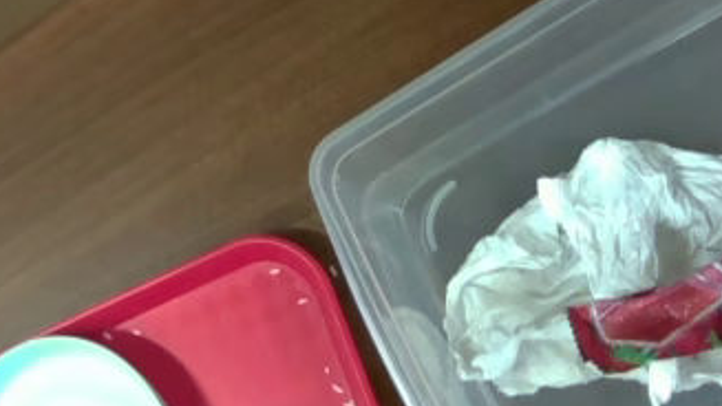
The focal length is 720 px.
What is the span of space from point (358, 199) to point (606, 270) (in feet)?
0.375

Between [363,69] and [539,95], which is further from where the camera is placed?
[363,69]

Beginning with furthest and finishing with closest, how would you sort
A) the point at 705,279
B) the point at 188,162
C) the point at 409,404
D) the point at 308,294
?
1. the point at 188,162
2. the point at 308,294
3. the point at 705,279
4. the point at 409,404

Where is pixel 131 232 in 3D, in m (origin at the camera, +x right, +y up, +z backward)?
(-0.147, -0.019, -0.451)

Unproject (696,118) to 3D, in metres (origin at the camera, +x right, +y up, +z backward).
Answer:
(0.163, 0.042, -0.359)

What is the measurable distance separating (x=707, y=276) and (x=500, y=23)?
17.6 cm

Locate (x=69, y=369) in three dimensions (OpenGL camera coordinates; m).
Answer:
(-0.184, -0.105, -0.442)

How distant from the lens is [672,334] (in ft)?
0.985

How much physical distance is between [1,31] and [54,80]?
2.23 inches

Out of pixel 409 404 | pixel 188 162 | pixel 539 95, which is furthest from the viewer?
pixel 188 162

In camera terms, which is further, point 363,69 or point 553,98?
point 363,69

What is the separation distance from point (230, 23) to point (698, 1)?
26.8 cm

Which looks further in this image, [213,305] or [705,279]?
[213,305]

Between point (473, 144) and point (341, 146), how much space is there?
108mm

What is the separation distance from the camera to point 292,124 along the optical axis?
1.409 ft

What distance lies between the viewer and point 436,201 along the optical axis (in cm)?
39.0

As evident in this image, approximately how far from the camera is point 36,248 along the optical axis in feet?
1.548

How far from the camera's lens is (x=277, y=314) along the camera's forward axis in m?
0.408

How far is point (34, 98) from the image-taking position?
49.5 centimetres

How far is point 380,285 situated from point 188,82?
8.94 inches

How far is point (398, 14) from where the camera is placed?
1.382ft

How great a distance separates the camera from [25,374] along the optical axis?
1.471 ft

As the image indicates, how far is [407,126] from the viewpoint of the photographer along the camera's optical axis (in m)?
0.321
